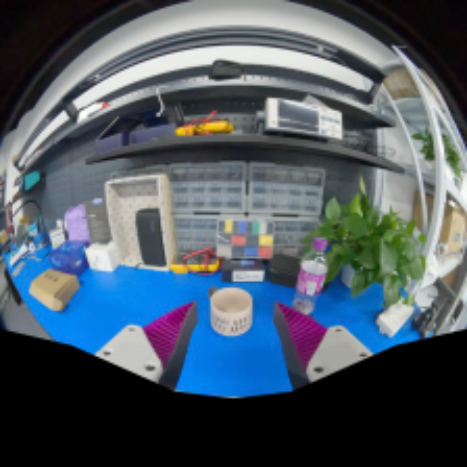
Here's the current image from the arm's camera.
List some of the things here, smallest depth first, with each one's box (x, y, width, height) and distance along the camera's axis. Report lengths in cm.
1. plastic water bottle: [292, 238, 35, 77], 33.2 cm
2. beige mug: [208, 288, 44, 48], 44.8 cm
3. white box: [85, 242, 36, 29], 57.6 cm
4. black power bank: [136, 208, 31, 59], 58.4 cm
5. beige pegboard box: [104, 173, 71, 98], 62.1 cm

